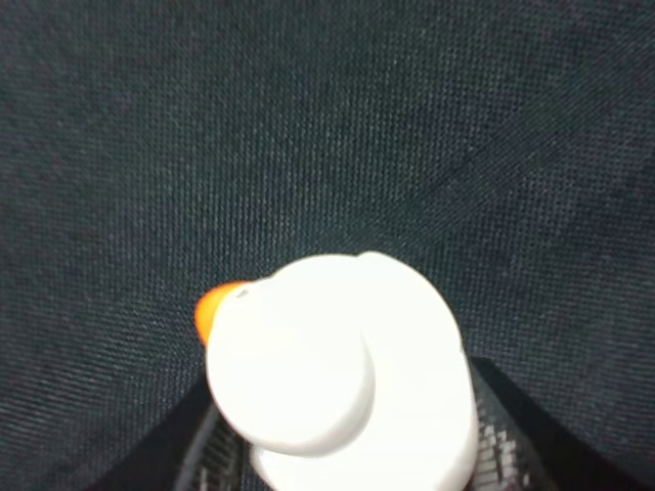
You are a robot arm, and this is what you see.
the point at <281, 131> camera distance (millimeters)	183
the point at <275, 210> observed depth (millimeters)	186
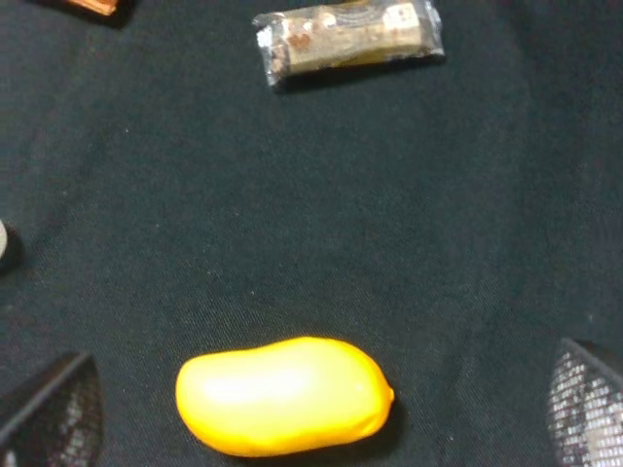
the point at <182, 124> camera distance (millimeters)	416
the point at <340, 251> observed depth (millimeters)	399
